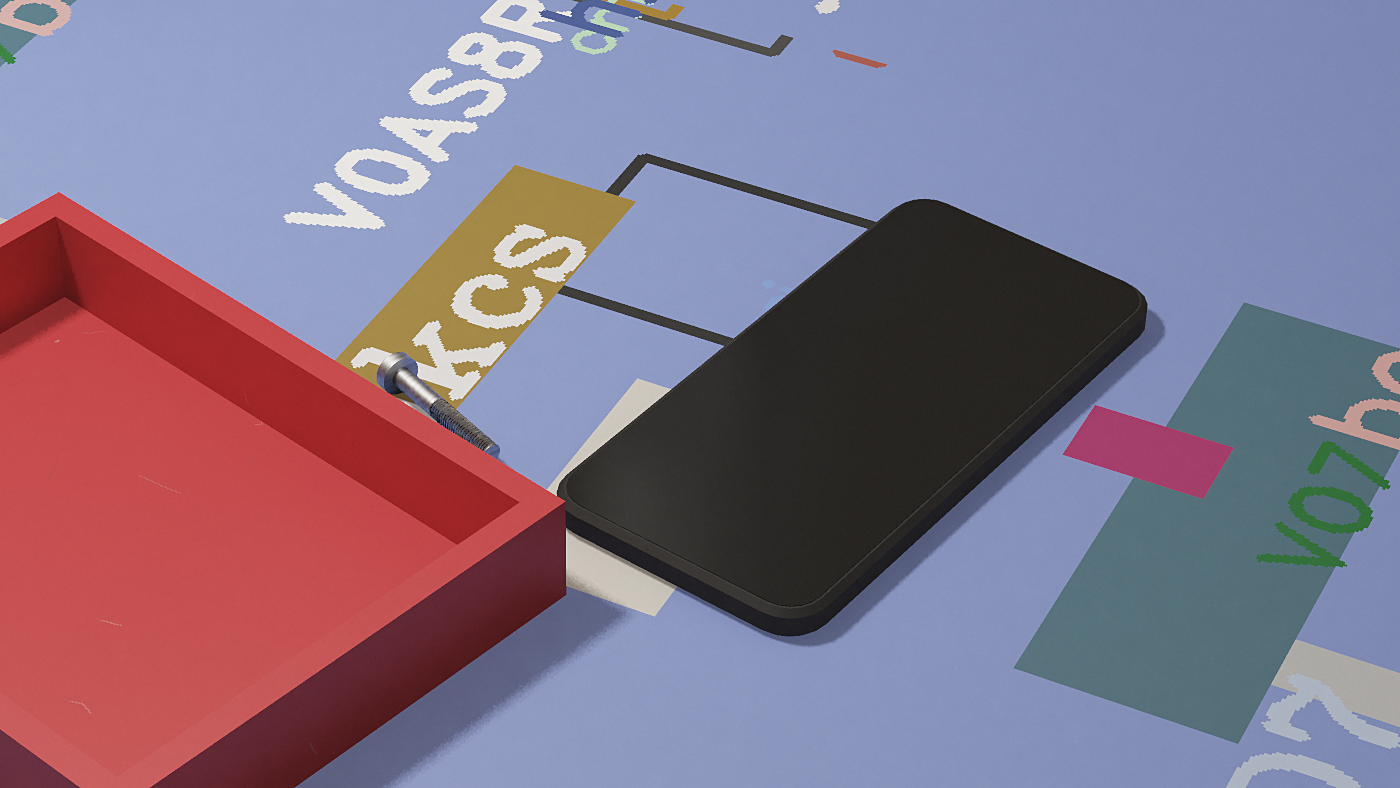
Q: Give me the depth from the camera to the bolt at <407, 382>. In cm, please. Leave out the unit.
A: 85.8
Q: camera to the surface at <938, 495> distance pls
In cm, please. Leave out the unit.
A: 82.9
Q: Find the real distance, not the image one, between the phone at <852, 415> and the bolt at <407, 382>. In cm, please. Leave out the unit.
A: 10.0
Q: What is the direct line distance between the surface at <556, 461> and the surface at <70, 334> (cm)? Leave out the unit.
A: 12.0
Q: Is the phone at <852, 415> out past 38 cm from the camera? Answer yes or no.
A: Yes
